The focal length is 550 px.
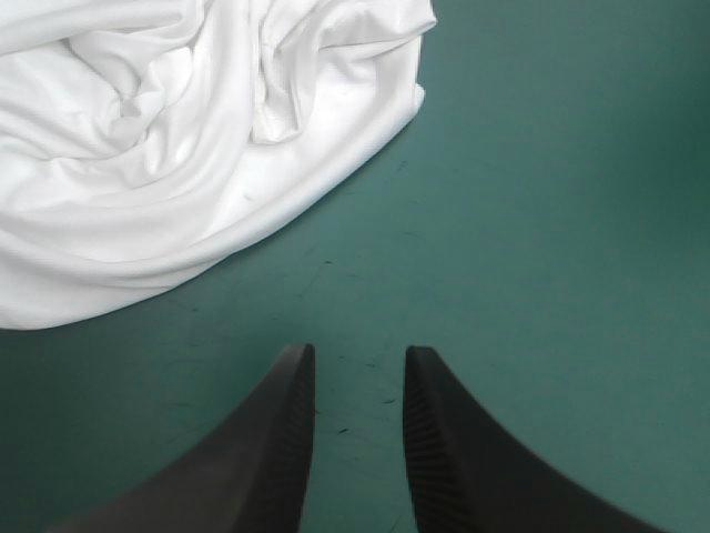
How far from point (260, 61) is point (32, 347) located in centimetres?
21.4

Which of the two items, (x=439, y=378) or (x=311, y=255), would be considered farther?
(x=311, y=255)

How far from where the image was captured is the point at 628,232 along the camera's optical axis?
379mm

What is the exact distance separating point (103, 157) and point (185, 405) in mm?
155

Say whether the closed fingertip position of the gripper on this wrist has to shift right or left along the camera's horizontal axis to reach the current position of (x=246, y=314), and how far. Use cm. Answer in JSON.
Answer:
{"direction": "left", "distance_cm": 6.5}

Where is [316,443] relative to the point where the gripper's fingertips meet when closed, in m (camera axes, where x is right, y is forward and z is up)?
(-0.023, 0.198, -0.086)

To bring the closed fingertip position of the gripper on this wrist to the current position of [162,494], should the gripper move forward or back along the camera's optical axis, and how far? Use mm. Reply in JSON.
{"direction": "back", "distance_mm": 56}

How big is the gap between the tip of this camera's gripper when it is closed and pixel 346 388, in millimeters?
214

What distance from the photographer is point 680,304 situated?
37.6cm

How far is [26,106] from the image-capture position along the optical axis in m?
0.329

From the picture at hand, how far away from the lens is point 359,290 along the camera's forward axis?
0.341m

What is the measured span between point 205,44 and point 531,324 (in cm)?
27.4

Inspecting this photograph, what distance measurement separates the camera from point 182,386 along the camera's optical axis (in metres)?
0.314

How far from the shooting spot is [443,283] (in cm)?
35.1

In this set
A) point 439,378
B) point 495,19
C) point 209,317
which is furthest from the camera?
point 495,19

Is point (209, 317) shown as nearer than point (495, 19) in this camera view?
Yes

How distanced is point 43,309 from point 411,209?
0.221 meters

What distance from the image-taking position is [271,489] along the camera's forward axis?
7.0 centimetres

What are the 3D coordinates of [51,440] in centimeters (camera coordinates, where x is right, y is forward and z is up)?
(-16.3, 29.8, -10.7)

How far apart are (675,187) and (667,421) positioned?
0.160 meters

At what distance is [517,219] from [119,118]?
0.261 metres

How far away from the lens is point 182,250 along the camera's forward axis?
32.0 centimetres

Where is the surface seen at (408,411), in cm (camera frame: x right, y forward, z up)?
(1.1, 11.1, -3.5)

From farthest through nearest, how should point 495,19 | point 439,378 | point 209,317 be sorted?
point 495,19
point 209,317
point 439,378

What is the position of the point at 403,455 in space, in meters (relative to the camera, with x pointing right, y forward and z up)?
(0.029, 0.328, -0.128)

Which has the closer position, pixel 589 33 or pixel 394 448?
pixel 394 448

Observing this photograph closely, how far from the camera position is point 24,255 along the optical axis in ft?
1.009
